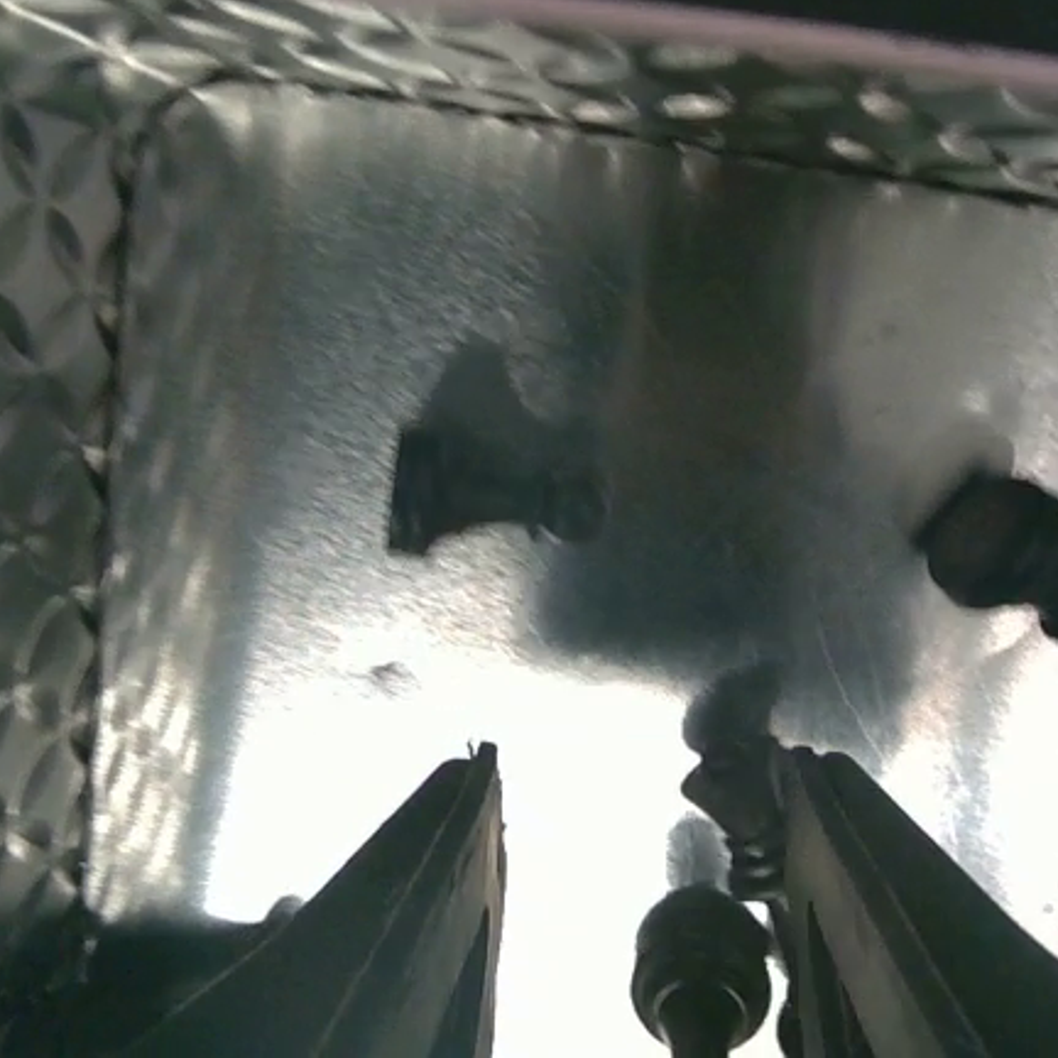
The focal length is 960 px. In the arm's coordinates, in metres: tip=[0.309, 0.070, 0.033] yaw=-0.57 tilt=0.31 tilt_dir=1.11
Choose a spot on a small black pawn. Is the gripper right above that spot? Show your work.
Small black pawn: pixel (995, 544)
Where the gripper would land: (650, 716)
Offset right in the picture ≈ 0.040 m
Offset up in the picture ≈ 0.022 m
Picture right, in the arm's axes = (cos(yaw), sin(yaw)) = (cos(-0.57), sin(-0.57)) = (0.842, -0.540)
Picture up, in the arm's axes = (-sin(yaw), cos(yaw)) = (0.540, 0.842)
Move = offset right × picture right + offset up × picture up = 0.040 × (0.842, -0.540) + 0.022 × (0.540, 0.842) = (0.046, -0.003) m
New position = tip + move = (0.309, 0.070) + (0.046, -0.003) = (0.355, 0.067) m
Distance to move = √(0.046² + (-0.003)²) = 0.046 m
Lined up (within 0.02 m)? 0.046 ≥ 0.02, so no
